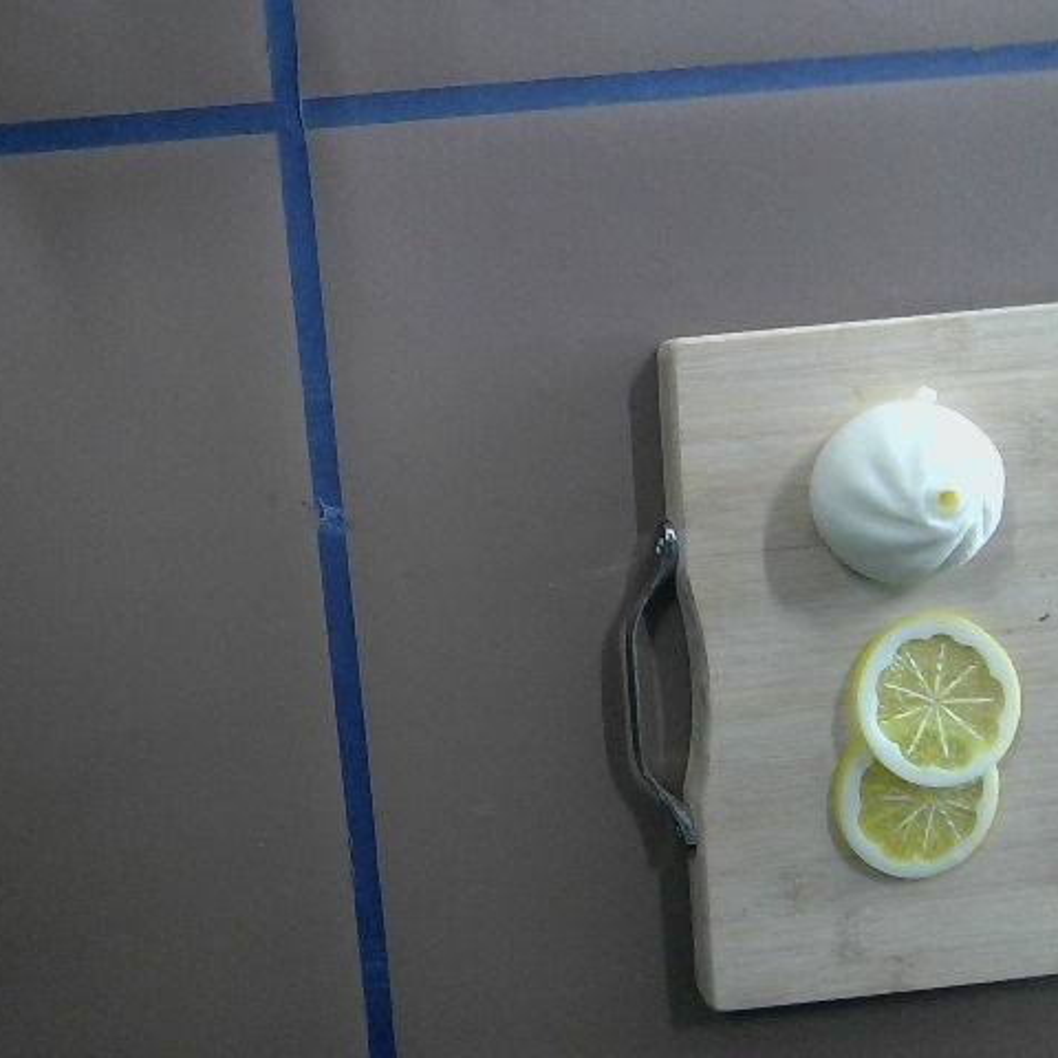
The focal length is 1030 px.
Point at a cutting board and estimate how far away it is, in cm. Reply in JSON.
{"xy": [796, 924], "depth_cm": 35.9}
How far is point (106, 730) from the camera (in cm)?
35.7
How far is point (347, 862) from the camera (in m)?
0.37
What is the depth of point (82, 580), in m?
0.35
